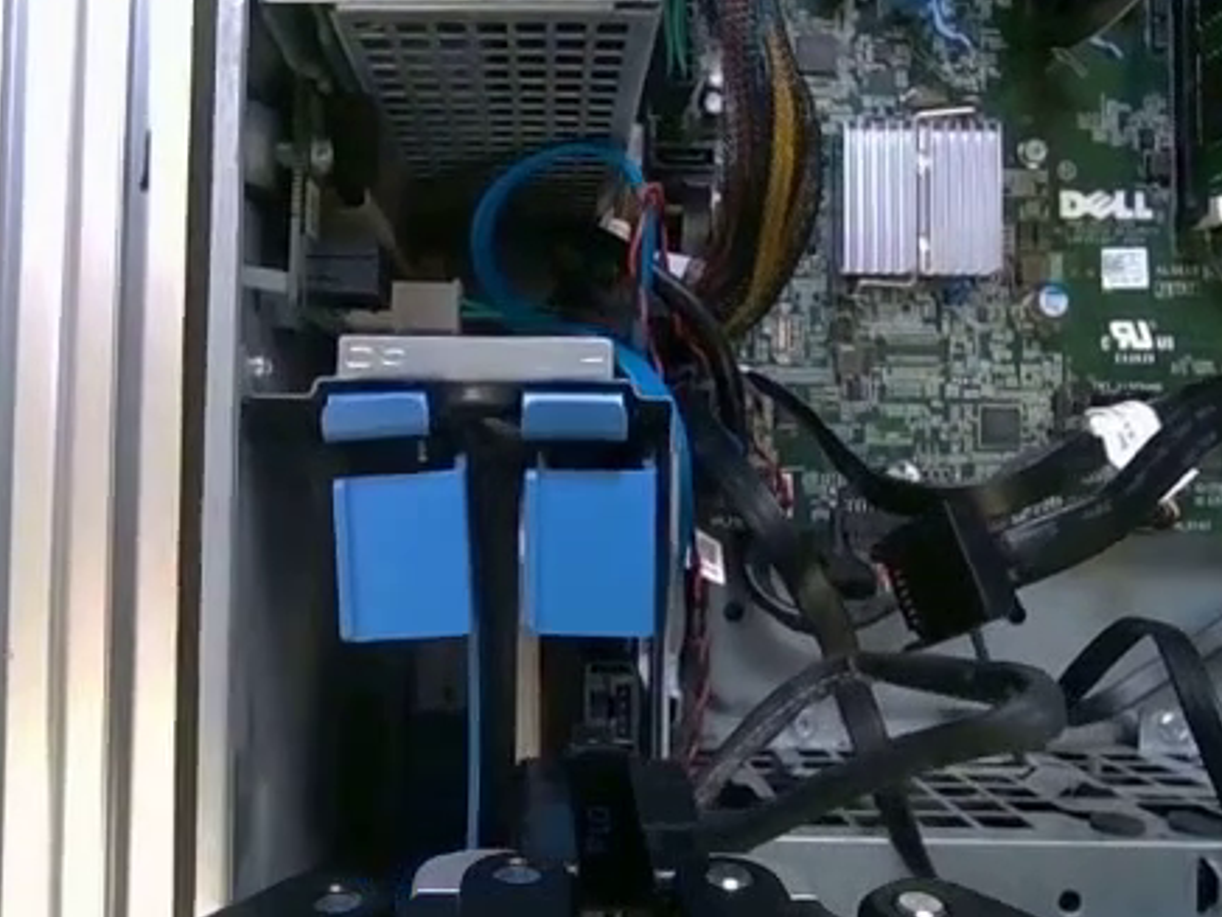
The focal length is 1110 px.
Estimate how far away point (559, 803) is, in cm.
14.3
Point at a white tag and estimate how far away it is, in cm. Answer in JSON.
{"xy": [1119, 262], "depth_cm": 30.7}
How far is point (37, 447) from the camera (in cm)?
33.7
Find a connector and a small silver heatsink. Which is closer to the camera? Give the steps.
Connector: at (945, 565), depth ~ 12.8 cm
Small silver heatsink: at (920, 178), depth ~ 30.2 cm
Compare the depths: 12.8 < 30.2
Closer to the camera: connector
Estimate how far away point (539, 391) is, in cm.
17.8
